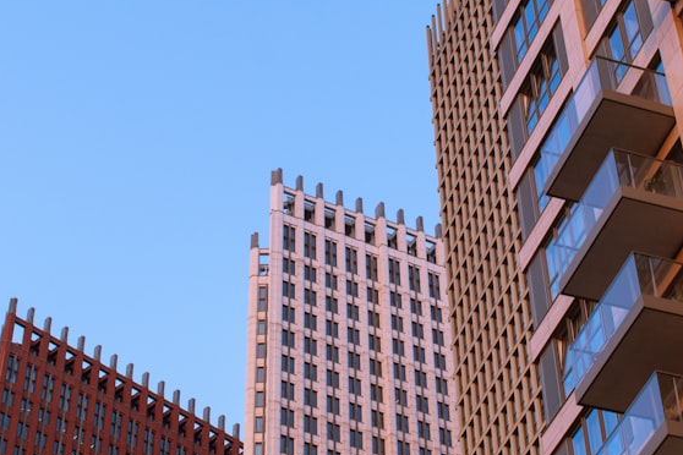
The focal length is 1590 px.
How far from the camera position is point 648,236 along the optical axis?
113 feet

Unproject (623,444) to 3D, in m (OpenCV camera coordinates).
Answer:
(5.92, 4.55, 33.49)

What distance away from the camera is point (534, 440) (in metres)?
75.4

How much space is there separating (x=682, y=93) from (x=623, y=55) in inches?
153

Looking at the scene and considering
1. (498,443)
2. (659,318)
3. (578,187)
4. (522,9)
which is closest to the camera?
(659,318)

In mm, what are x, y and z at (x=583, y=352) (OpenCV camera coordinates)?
(5473, 2835, 36055)

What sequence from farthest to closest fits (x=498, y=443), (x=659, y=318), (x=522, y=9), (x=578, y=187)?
(x=498, y=443), (x=522, y=9), (x=578, y=187), (x=659, y=318)

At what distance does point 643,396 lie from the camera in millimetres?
32840

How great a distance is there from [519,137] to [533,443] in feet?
112

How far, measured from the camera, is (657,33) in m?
36.3

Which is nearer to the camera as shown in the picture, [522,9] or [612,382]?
[612,382]

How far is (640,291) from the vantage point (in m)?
32.9

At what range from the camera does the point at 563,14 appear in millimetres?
41991

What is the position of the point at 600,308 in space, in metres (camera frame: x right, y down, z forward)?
(5.70, 1.79, 35.03)

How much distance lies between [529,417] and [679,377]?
44.6 metres

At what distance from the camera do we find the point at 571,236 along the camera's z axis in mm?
37195

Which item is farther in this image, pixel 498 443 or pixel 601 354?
pixel 498 443

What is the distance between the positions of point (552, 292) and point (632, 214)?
6.88 m

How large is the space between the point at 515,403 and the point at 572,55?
39.7m

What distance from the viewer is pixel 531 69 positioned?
43.9 metres

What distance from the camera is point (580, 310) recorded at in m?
39.0

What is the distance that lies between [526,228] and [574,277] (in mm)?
7246
